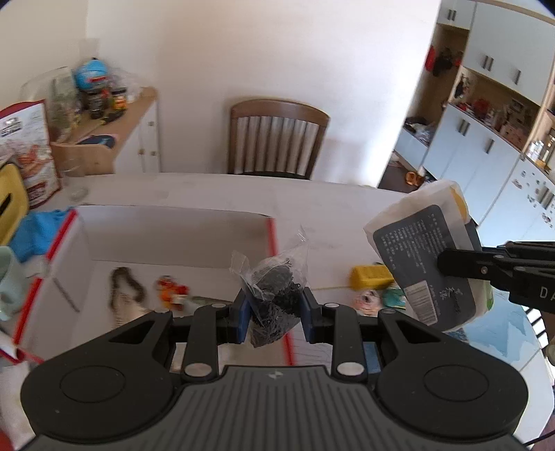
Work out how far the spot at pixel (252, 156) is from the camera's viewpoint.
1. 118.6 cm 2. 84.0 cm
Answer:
1
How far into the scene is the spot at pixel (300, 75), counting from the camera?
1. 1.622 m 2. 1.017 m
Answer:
2
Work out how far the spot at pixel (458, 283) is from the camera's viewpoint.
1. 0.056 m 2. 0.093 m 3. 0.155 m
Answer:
3
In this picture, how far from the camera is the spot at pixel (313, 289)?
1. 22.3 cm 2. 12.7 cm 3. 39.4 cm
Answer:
3
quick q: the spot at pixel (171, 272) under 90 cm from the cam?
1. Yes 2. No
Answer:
1
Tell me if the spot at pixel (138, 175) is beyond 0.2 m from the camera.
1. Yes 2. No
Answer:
1
